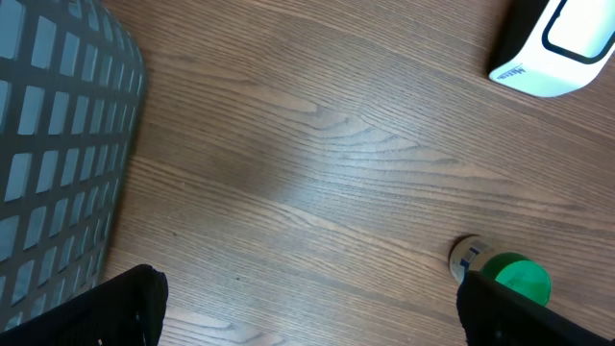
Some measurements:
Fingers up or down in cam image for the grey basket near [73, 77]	up
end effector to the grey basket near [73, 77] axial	13 cm
